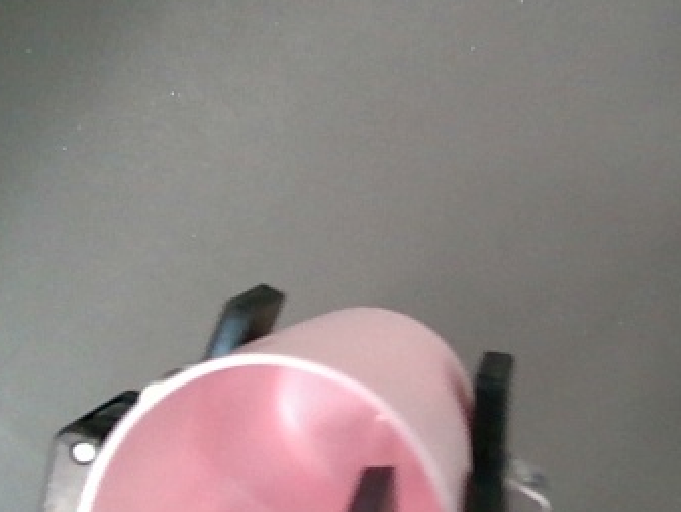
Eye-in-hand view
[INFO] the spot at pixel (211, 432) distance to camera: 20 cm
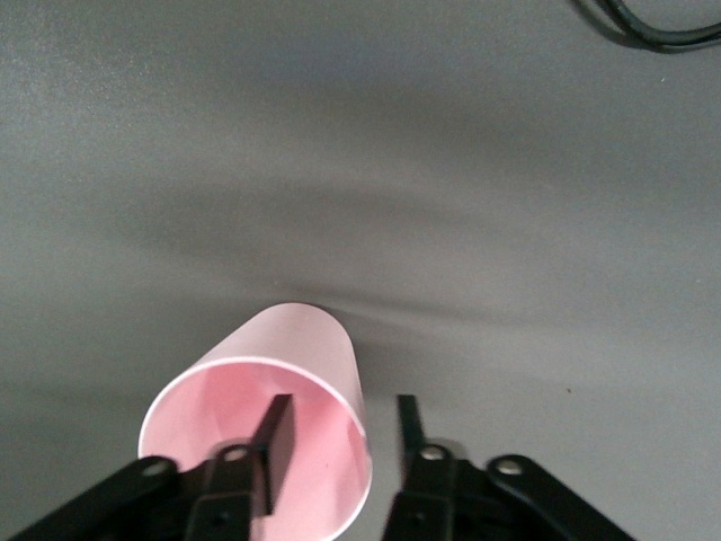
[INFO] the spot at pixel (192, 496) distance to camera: 11 cm
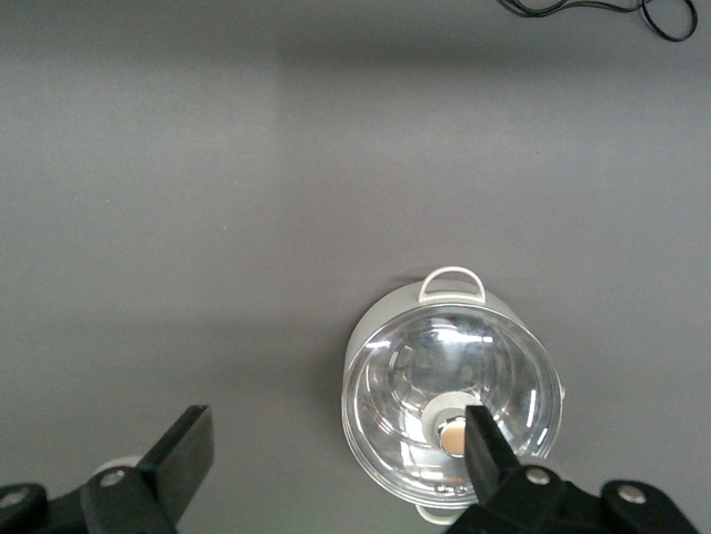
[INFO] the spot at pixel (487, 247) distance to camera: 57 cm
